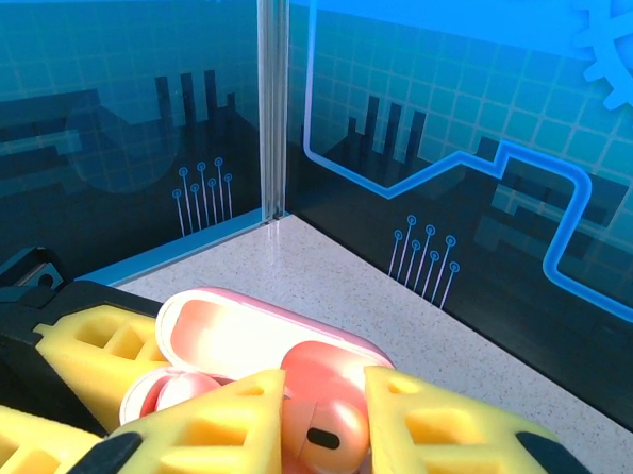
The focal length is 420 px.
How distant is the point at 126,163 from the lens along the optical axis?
2.241 ft

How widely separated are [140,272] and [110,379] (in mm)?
669

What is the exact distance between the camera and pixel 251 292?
0.693 m

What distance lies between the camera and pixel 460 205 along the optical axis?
0.602 metres

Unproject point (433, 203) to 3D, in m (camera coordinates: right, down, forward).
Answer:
(0.179, -0.051, 0.634)

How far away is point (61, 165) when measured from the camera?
61.6 centimetres

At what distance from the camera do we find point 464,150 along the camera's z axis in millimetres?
568

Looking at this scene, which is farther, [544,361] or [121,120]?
[121,120]

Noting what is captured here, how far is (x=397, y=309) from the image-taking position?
680 millimetres

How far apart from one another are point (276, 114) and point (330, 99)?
139mm

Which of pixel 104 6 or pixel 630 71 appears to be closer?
pixel 630 71

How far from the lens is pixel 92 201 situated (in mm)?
673

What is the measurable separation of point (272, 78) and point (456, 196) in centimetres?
41.0

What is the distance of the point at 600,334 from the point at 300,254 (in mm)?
481

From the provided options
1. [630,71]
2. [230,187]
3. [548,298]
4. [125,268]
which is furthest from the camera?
[230,187]

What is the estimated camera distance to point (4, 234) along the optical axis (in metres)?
0.606

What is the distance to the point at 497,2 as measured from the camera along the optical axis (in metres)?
0.474

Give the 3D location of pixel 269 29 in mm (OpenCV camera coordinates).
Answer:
(-82, -366, 727)

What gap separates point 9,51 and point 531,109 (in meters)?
0.647

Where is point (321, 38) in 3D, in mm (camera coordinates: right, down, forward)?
(9, -331, 688)

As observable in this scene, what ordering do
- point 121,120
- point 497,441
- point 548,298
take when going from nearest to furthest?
1. point 497,441
2. point 548,298
3. point 121,120

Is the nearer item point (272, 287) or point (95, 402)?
point (95, 402)

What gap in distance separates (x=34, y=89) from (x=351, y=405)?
646 mm
